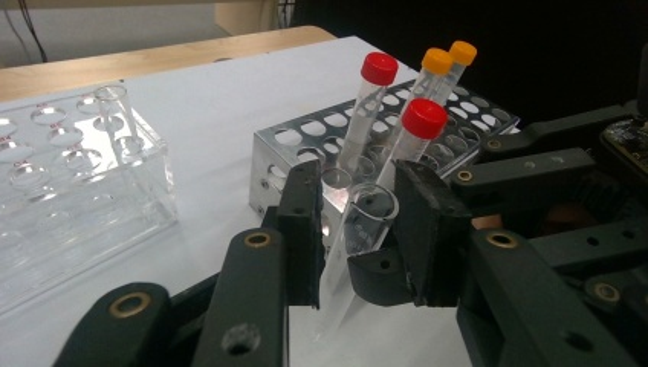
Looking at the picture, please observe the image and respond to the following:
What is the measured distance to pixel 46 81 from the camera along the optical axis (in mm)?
364

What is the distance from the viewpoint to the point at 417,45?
1101 millimetres

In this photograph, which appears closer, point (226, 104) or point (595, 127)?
point (595, 127)

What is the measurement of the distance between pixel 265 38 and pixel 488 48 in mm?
704

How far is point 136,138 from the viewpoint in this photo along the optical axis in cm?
20.1

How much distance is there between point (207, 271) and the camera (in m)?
0.23

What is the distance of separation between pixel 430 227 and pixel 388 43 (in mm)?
1233

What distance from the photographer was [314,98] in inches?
16.31

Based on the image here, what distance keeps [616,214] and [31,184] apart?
25.4cm

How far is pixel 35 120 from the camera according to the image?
0.20 metres

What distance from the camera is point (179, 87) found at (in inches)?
14.63

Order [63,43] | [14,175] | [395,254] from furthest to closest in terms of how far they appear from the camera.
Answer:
[63,43] > [14,175] > [395,254]

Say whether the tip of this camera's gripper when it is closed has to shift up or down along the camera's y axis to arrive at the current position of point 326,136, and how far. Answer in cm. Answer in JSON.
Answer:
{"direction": "up", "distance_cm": 4.1}

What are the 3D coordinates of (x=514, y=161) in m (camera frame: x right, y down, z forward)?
(0.073, -0.008, 0.126)

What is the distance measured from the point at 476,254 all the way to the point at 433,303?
0.03m

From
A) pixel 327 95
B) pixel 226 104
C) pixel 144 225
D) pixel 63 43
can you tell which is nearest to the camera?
pixel 144 225

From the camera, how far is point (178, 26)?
81.00 inches

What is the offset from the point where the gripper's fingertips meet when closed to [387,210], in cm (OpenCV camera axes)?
(1.2, 0.2, 0.1)

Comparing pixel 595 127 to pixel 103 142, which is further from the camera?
pixel 103 142

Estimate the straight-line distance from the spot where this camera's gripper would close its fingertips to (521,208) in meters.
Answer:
0.07

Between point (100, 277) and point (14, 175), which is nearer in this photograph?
point (14, 175)

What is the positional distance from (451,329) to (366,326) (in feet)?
0.21

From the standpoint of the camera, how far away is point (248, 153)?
318mm

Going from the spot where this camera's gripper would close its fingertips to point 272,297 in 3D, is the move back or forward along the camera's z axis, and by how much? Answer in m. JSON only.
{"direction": "back", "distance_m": 0.057}

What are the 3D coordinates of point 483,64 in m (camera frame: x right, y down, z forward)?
(0.470, -0.349, 0.971)

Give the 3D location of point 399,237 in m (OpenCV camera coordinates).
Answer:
(0.026, 0.019, 0.114)

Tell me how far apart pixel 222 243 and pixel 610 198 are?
0.22 meters
